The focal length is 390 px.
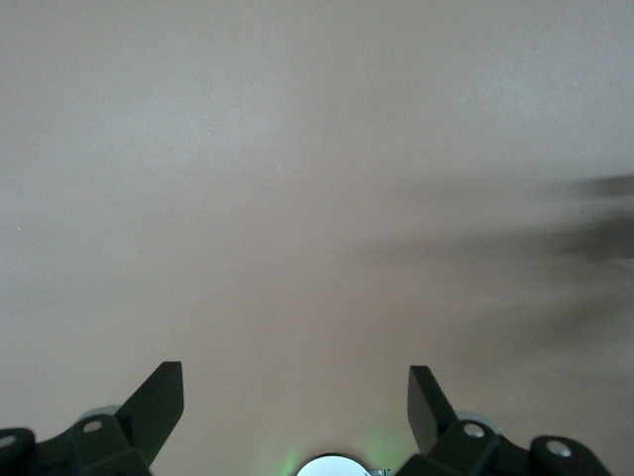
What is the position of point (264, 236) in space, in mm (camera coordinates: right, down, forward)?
(-88, -9, 605)

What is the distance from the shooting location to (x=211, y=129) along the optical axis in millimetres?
572

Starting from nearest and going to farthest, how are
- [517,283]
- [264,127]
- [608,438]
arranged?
[264,127] → [517,283] → [608,438]

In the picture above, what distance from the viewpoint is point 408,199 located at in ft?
1.927

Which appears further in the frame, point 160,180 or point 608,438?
point 608,438

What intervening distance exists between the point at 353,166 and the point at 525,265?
315 mm

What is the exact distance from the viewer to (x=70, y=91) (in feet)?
1.853

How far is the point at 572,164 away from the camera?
1.869ft

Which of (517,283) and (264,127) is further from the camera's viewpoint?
(517,283)

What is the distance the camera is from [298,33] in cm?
54.1

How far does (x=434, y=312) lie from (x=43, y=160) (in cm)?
66.1

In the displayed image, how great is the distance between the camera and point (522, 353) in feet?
2.083

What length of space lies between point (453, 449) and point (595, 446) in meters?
0.791

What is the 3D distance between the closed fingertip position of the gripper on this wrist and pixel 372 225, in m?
0.451

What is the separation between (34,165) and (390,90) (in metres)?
0.555

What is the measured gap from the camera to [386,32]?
1.764ft

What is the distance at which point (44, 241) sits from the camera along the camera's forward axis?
2.018ft

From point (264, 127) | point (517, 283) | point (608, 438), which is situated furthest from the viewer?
point (608, 438)

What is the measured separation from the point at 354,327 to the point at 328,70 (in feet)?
1.307

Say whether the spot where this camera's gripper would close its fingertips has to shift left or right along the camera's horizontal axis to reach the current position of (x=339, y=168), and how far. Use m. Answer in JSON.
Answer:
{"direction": "right", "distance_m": 0.039}

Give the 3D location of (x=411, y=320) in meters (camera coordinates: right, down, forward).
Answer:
(0.150, 0.128, 0.628)

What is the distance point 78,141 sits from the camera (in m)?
0.580

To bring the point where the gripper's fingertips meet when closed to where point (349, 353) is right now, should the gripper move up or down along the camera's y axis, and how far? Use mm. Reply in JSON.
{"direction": "down", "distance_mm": 124}

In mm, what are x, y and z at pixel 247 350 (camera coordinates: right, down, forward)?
(-123, 183, 648)

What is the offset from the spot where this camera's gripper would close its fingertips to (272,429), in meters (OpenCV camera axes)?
(-0.074, 0.271, 0.515)

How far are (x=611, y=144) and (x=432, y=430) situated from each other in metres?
0.628

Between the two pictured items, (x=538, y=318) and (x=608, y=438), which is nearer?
(x=538, y=318)
